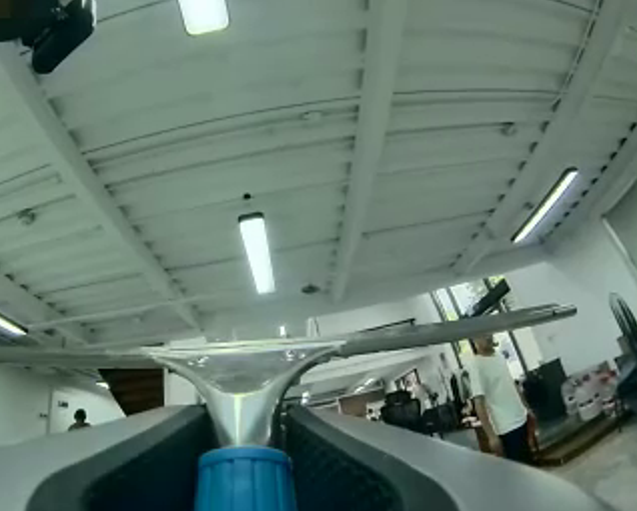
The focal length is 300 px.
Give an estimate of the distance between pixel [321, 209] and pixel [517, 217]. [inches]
104.4 inches.
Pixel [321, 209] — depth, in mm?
2674 millimetres.
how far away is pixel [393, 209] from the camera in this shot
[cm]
295.2 centimetres.
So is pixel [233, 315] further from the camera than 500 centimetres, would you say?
No.
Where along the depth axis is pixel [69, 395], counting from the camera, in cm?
391.8 centimetres.
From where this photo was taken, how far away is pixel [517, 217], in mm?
3618 millimetres.
